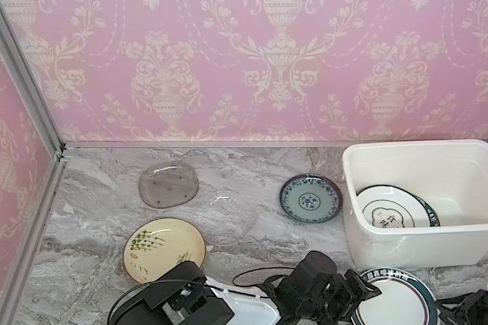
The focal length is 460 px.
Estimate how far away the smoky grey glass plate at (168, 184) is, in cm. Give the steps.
Edges: (137, 184), (198, 184)
Actual size ≈ 15.1 cm
Apparent size = 198 - 137 = 61 px
Depth = focal length · actual size / apparent size = 460 · 15.1 / 61 = 113.9 cm
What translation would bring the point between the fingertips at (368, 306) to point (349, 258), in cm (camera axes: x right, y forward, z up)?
-1.4, 11.1, 7.7
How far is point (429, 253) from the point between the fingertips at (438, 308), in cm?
13.9
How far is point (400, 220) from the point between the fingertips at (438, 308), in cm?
21.8
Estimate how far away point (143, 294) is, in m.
0.553
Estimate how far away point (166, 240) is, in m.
1.032
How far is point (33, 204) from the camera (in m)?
1.178
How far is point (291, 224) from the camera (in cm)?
107.9
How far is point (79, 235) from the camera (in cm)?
106.1
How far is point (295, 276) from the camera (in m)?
0.757
